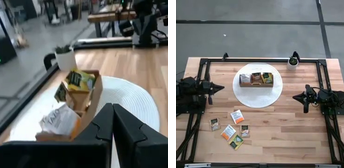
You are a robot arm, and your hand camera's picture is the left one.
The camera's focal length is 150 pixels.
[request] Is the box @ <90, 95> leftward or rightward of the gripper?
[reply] left
